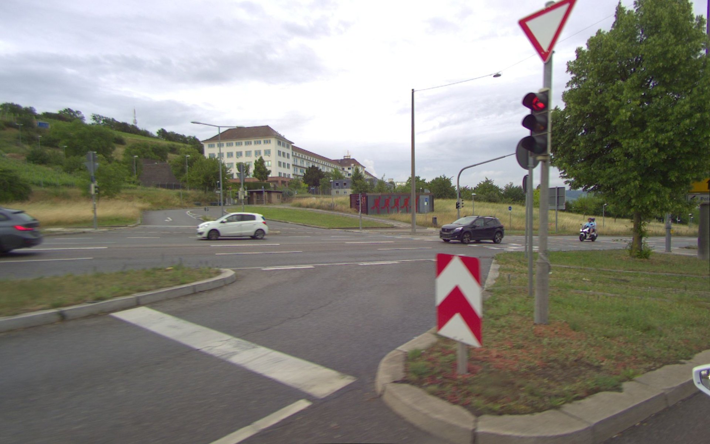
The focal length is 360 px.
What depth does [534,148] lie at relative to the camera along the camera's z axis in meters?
4.75

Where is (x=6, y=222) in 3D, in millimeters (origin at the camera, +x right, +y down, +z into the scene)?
(-10174, -70, 10530)

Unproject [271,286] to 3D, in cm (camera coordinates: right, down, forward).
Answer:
(-173, 120, 736)

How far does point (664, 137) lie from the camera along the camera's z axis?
40.5 feet

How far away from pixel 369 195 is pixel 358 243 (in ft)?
113

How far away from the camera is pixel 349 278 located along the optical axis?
8.28 metres

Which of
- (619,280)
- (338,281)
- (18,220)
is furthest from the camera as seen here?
(18,220)

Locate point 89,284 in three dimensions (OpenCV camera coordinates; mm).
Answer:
(-4768, 1015, 6469)

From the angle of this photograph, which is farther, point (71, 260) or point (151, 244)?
point (151, 244)

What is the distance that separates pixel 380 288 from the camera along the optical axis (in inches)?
287

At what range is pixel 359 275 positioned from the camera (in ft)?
28.8

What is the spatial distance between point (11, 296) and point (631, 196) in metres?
16.6

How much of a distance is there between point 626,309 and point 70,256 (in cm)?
1337

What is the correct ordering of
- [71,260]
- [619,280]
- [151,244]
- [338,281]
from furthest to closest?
[151,244] > [71,260] > [619,280] > [338,281]

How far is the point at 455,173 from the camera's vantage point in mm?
32854

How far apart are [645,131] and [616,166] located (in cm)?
134

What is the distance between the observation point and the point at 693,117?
11.5 m

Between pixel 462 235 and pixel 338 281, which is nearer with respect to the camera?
pixel 338 281

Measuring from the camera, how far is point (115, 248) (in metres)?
12.5

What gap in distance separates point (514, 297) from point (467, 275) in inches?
150

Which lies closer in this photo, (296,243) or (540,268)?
(540,268)

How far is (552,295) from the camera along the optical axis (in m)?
6.56

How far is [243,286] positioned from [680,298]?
27.4 ft
